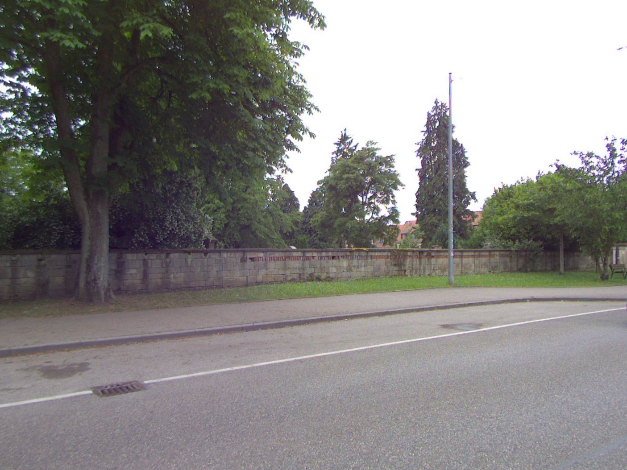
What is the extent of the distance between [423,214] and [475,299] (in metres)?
43.5

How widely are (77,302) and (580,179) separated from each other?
21656 millimetres

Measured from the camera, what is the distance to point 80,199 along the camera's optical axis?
1092 cm

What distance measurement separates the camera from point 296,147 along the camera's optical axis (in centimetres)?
1363

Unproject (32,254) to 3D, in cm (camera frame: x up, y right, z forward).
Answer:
(-53, -795, 1183)

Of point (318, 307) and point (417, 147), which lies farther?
point (417, 147)

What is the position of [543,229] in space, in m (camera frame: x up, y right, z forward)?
(0.36, 14.97, 30.08)

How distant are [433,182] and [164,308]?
4895 cm

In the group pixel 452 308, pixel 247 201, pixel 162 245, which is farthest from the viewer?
pixel 247 201

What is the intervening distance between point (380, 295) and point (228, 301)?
15.4 ft

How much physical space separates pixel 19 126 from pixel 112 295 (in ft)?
25.2

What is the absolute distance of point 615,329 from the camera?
8.55m

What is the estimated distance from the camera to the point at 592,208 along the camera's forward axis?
2051cm

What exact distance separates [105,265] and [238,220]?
81.0 ft

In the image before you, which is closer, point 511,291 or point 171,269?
point 171,269

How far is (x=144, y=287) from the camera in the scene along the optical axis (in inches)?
534

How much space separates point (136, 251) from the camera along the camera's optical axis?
1346 cm

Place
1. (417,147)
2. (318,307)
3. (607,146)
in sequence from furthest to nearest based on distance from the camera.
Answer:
(417,147)
(607,146)
(318,307)

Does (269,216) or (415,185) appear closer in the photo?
(269,216)

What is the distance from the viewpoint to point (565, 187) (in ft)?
71.1

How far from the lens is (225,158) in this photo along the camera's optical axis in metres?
14.3

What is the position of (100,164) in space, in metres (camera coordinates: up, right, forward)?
(1.82, -5.71, 11.36)

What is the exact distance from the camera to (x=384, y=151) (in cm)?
5589
